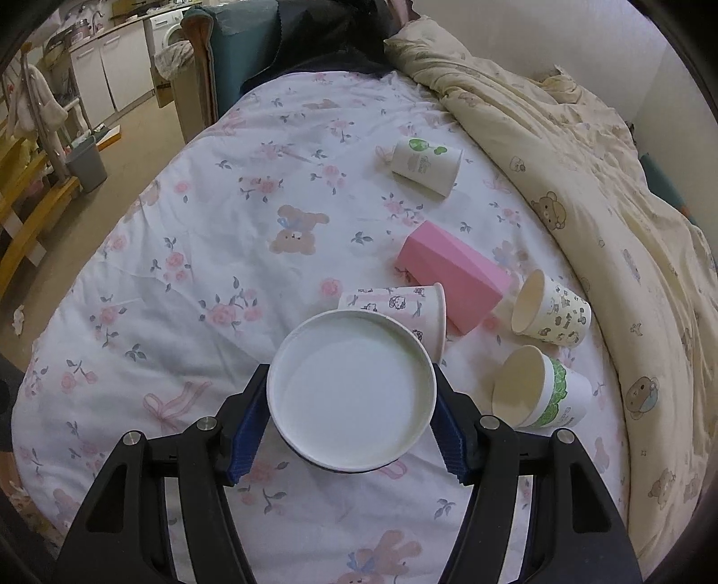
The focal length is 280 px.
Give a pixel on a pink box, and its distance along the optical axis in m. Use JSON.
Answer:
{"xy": [453, 274], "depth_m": 0.209}

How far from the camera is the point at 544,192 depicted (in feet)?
0.988

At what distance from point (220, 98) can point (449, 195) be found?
0.405 meters

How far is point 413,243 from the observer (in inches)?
8.95

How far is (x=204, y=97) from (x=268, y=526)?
0.576 meters

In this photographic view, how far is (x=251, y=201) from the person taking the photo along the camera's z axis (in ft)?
0.873

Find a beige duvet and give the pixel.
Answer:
(584,180)

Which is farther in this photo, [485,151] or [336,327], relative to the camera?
[485,151]

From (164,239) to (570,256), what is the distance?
48.6cm

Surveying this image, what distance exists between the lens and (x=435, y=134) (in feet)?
1.293

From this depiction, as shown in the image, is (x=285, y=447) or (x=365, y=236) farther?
(x=365, y=236)

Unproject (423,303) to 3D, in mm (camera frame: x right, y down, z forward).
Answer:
(48, 3, 171)

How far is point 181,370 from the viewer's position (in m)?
0.184

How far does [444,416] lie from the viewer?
0.084m

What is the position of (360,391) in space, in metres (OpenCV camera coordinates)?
(0.004, 0.030, 0.086)

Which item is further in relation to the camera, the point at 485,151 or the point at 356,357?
the point at 485,151

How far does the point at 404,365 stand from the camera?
92mm

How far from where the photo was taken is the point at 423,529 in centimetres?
15.1

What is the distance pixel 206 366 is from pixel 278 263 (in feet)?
0.358
